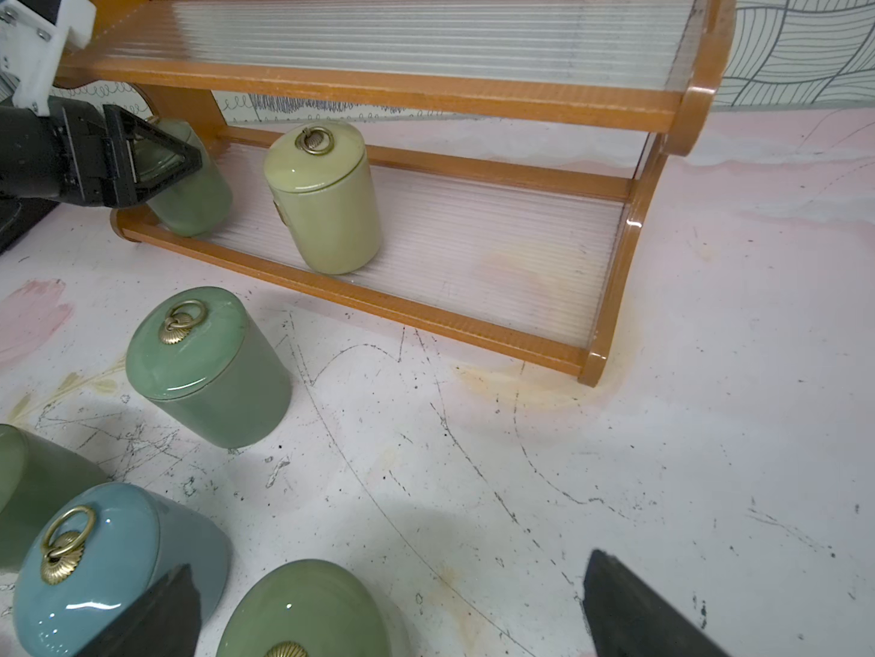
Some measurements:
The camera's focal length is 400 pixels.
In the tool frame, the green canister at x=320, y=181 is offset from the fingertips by 2.0 inches to the left, 2.4 inches up and 9.6 inches forward.
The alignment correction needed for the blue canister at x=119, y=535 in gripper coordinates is 5.2 inches to the left and 2.9 inches down.
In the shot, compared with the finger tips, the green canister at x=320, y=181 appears higher.
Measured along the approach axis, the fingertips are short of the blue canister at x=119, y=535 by 3.0 inches.
